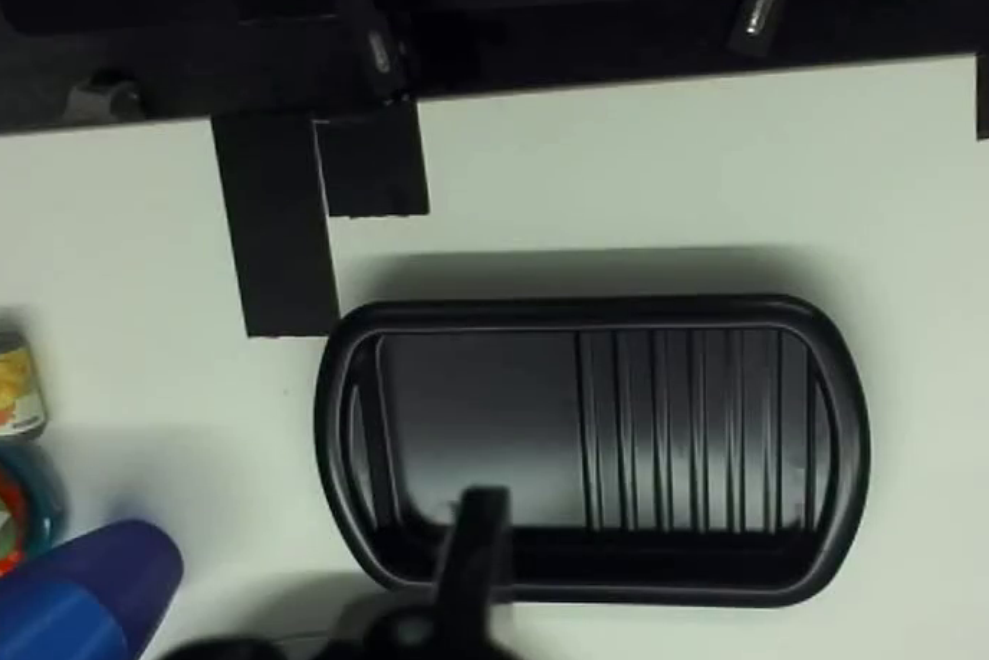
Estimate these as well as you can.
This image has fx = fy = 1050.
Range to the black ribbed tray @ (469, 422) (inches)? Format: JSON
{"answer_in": 20.6}
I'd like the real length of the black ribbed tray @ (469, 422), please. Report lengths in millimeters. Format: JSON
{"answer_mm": 263}
